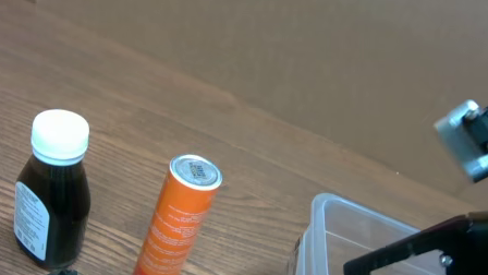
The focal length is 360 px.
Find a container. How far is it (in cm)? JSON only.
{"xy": [349, 230], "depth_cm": 28.2}
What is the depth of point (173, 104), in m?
0.511
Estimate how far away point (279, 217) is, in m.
0.402
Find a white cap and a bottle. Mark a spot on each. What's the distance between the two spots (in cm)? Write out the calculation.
White cap: at (61, 127), depth: about 20.5 cm
Bottle: at (53, 199), depth: about 21.5 cm
Difference in the image plane: about 4.4 cm
Depth difference = 21.5 - 20.5 = 1.0 cm
Total distance = sqrt(difference in the image plane^2 + depth difference^2) = sqrt(4.4^2 + 1.0^2) = 4.5 cm
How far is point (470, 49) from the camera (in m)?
0.511
